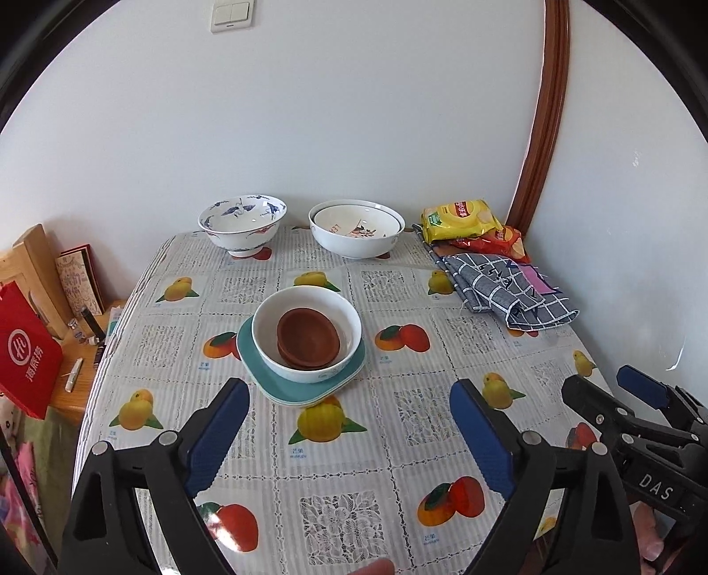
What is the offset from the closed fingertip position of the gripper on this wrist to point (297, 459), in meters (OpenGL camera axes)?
(-0.055, -0.126, -0.124)

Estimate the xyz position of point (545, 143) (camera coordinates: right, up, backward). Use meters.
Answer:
(0.557, 0.468, -0.514)

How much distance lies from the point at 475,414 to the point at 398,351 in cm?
29.4

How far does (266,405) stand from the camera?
0.985 ft

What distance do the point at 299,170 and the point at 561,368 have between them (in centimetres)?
67.4

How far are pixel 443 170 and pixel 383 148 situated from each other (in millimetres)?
172

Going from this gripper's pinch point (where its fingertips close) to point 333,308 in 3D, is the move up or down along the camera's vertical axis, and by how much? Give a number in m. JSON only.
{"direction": "up", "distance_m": 0.034}

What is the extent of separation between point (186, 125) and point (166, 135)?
0.183 feet

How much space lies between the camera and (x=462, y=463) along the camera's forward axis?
26.1 centimetres

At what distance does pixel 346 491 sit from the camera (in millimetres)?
234

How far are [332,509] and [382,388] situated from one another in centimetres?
16.4

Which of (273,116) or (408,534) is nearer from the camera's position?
(408,534)

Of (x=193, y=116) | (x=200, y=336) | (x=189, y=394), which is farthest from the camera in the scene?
(x=193, y=116)

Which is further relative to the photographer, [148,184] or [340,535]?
[148,184]

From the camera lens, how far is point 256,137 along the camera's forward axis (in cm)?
48.2

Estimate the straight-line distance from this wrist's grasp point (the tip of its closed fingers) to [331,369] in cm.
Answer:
14.2

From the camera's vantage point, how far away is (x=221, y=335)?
1.202 feet

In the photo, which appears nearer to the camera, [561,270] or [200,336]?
[200,336]

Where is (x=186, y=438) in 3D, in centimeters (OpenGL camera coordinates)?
(-5.2, -4.1, -6.8)

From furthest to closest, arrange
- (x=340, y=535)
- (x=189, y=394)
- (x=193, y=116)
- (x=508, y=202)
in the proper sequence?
(x=508, y=202), (x=193, y=116), (x=189, y=394), (x=340, y=535)

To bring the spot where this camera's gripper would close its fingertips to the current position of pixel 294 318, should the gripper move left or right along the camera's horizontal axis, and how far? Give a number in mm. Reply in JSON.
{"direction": "left", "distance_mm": 62}

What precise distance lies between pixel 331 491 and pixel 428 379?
0.637 ft

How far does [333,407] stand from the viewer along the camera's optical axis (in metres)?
0.31

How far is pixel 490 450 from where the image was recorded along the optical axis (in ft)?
0.24

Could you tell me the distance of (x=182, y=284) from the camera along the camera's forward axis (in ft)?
1.42

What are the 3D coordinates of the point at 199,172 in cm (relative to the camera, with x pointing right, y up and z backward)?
(-34.3, 31.1, -49.8)

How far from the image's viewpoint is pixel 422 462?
0.26m
